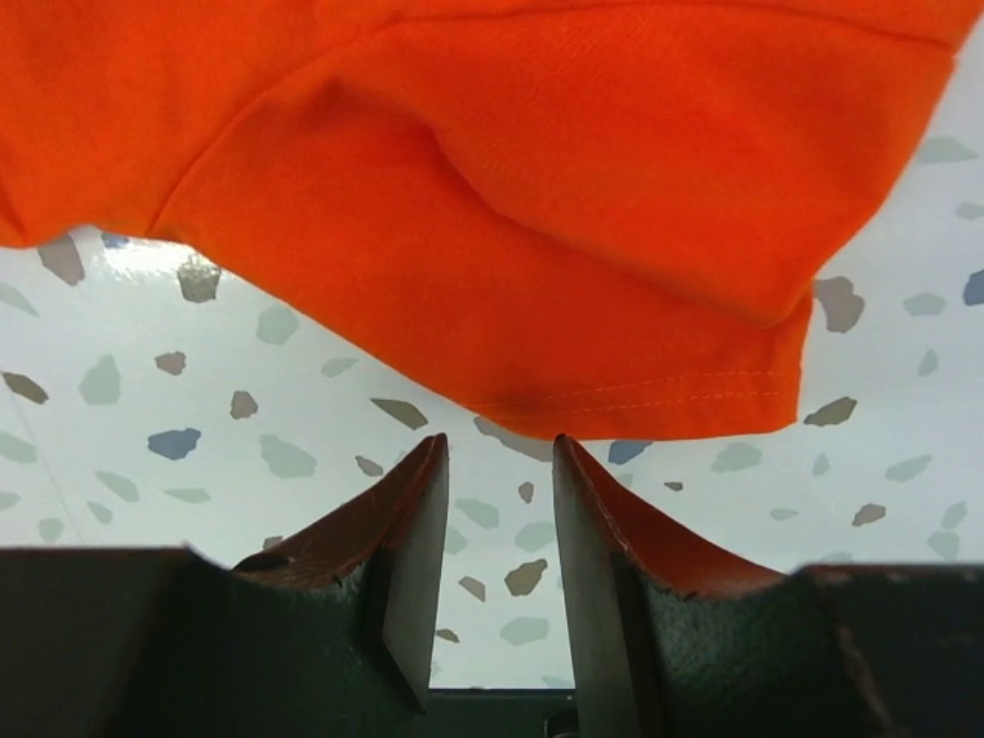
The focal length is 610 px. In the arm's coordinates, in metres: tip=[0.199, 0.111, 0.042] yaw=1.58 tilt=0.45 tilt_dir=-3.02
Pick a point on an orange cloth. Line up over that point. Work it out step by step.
Orange cloth: at (572, 208)
Going straight down, the gripper lands at: (505, 395)
Error right in the image ≈ 0.017 m
Error up in the image ≈ 0.055 m
Image right, in the arm's axes = (cos(yaw), sin(yaw)) = (cos(1.58), sin(1.58)) = (-0.009, 1.000)
Image up, in the arm's axes = (-sin(yaw), cos(yaw)) = (-1.000, -0.009)
Move = error right · image right + error up · image up = 0.017 · (-0.009, 1.000) + 0.055 · (-1.000, -0.009) = (-0.055, 0.017) m
Goal = tip + move = (0.199, 0.111) + (-0.055, 0.017) = (0.144, 0.128) m
Distance to move = √((-0.055)² + 0.017²) = 0.058 m
Lined up already (within 0.02 m)? 0.058 ≥ 0.02, so no
